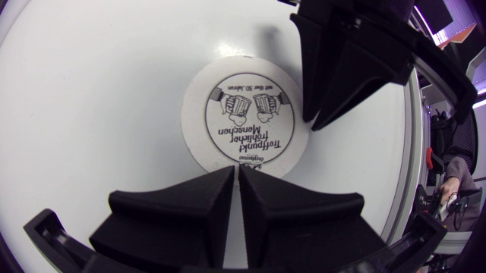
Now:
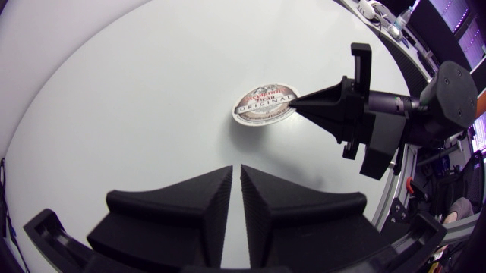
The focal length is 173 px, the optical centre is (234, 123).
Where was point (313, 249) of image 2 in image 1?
on the gripper
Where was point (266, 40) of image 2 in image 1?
out of view
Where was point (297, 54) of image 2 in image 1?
out of view
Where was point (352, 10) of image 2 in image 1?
out of view
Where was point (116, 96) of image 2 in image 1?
out of view
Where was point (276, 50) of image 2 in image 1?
out of view
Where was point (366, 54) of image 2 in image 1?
moved
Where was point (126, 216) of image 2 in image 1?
on the gripper
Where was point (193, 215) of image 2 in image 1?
on the gripper
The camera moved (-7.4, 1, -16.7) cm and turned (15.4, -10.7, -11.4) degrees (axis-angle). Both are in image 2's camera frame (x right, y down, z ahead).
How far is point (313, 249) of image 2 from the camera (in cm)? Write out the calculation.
In image 1: it moves with the camera, so can't triangulate
Estimated depth ~ 3.4 cm
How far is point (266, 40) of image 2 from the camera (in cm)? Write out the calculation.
In image 1: out of view, so can't triangulate
Estimated depth ~ 37.9 cm
